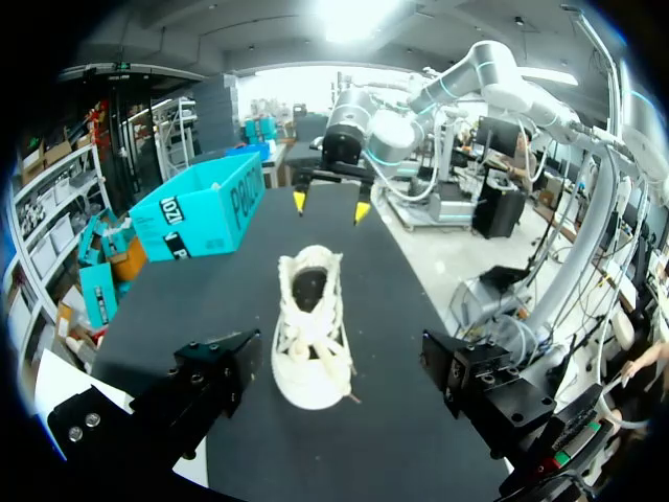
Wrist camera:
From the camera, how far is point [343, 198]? Around 702 millimetres
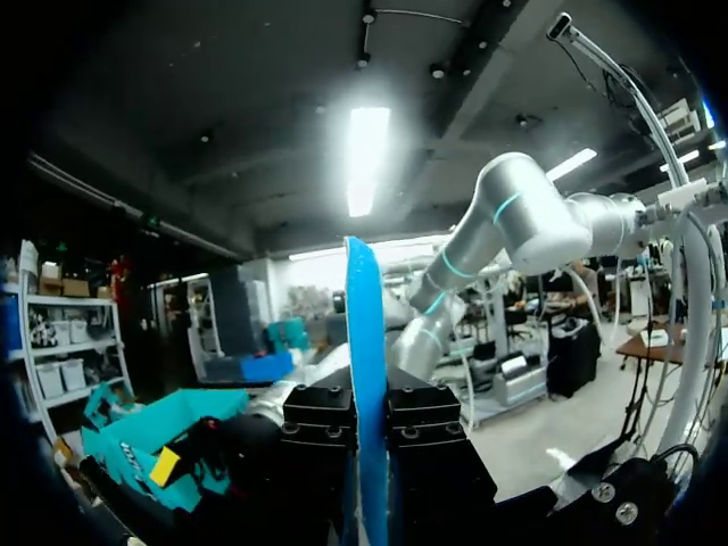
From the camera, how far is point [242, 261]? Around 6006 millimetres
